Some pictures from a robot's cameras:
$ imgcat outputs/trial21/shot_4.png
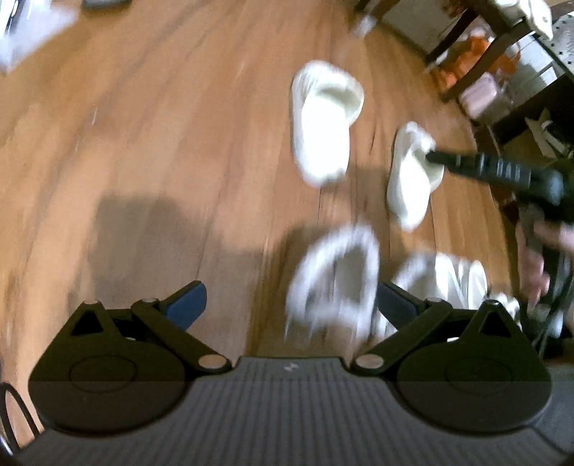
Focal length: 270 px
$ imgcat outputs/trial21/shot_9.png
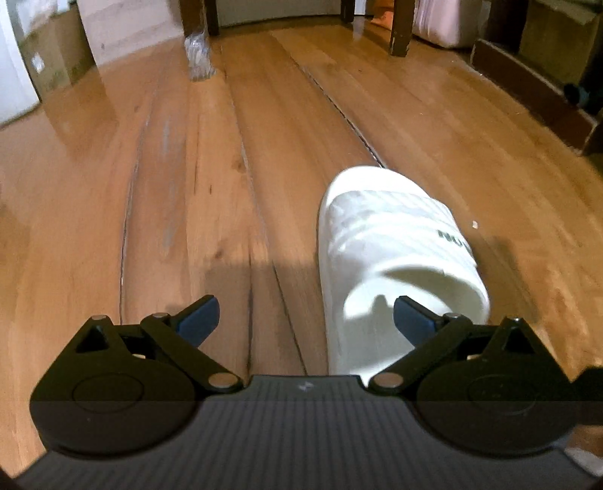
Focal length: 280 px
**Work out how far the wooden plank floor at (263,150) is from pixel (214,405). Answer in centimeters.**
~28.4 cm

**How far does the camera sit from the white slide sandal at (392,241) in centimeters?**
~13.9 cm

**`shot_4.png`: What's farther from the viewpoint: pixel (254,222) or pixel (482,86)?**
pixel (482,86)

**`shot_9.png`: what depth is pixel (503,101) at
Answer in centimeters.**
~40.6 cm

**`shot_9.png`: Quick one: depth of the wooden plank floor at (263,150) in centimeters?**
~30.1 cm

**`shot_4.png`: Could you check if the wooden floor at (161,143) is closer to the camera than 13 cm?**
no

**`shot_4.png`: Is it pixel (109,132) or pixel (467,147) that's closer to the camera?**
pixel (109,132)

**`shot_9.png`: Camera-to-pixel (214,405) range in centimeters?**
~5.0 cm

